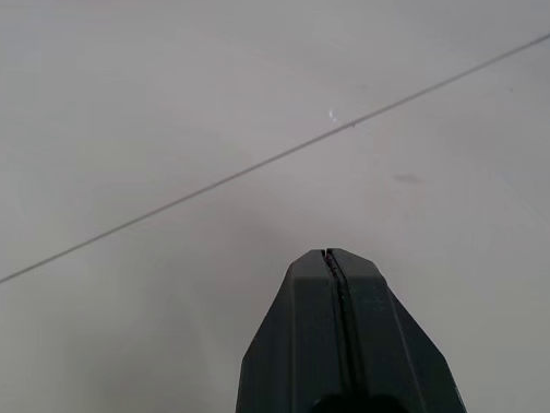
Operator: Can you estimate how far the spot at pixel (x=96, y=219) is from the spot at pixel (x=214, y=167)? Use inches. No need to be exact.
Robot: About 2 in.
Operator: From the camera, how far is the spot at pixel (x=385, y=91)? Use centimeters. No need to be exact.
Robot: About 18 cm from the camera.
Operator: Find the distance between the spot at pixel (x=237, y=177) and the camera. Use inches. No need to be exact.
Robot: Looks like 7 in.
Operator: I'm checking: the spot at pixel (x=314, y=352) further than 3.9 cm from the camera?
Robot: yes
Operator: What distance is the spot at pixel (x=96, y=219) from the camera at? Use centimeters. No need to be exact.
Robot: The depth is 16 cm.
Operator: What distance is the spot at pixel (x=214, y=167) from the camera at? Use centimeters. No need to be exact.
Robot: The depth is 17 cm.
